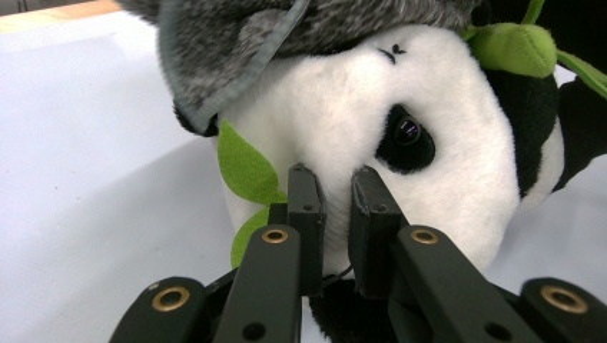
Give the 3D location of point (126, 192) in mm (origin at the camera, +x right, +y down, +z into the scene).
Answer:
(-109, 13, 190)

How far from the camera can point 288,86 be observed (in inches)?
5.09

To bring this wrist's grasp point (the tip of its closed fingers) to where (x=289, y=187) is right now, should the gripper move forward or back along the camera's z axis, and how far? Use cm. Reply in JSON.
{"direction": "back", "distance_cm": 2.3}

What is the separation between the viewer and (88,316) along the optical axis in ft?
0.480

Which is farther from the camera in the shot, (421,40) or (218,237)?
(218,237)

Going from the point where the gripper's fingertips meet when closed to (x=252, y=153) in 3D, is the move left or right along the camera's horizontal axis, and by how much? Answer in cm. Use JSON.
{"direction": "left", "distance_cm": 3.2}

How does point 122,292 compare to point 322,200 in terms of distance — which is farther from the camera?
point 122,292

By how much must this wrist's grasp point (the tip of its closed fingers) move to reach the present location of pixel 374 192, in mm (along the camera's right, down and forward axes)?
(10, -2, -27)

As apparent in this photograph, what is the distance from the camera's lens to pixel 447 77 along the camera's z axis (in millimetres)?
125

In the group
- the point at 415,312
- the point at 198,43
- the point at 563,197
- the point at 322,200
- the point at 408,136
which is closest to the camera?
the point at 415,312

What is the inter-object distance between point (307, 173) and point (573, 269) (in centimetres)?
24.0

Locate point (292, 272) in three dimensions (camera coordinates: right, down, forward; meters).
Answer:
(-0.002, 0.020, 0.060)

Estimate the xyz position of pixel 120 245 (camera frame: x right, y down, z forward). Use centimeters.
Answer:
(-10.0, 4.0, 17.0)

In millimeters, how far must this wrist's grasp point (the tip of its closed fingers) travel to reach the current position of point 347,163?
17

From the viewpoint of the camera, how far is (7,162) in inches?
7.32

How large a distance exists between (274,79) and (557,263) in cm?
24.1

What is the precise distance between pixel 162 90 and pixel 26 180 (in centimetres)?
11.0

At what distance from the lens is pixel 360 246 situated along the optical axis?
0.083 metres

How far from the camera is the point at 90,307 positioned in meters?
0.149

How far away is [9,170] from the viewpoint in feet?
0.600

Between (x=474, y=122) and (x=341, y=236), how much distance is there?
60 mm

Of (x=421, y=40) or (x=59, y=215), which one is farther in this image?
(x=59, y=215)

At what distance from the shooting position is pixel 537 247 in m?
0.228

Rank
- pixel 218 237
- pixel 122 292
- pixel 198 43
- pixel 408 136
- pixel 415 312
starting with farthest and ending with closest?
pixel 218 237, pixel 122 292, pixel 198 43, pixel 408 136, pixel 415 312

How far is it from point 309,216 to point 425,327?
3.5 cm

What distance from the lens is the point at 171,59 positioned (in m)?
0.134

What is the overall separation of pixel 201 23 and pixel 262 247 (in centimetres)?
10.9
